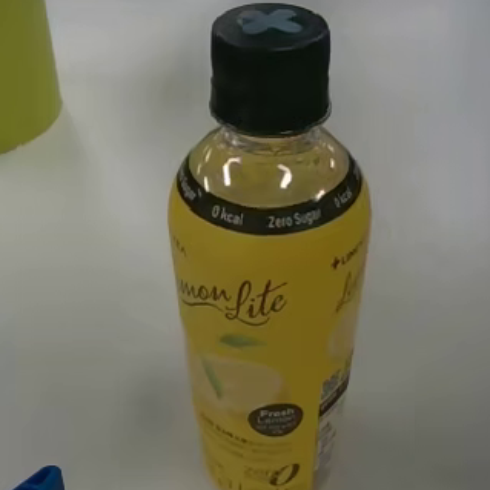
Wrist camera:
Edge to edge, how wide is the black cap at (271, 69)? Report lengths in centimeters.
Approx. 2.9 cm
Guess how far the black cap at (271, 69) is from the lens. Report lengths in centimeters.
Approx. 14.1 cm
